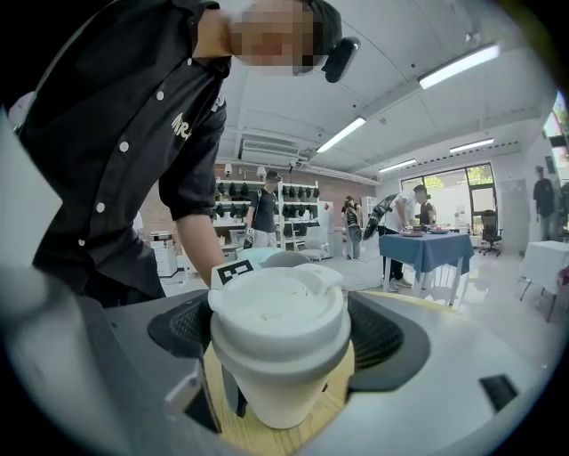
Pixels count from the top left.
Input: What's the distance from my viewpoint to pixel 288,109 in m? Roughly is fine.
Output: about 1.9 m
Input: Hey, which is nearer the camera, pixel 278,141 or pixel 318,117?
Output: pixel 318,117
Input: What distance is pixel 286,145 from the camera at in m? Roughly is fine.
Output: about 2.8 m
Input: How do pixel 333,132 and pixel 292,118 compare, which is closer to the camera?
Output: pixel 292,118
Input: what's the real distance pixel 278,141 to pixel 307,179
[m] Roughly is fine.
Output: about 1.5 m
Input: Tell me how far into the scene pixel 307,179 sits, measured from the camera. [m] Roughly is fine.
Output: about 3.9 m
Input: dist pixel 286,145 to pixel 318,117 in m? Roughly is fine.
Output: about 1.0 m
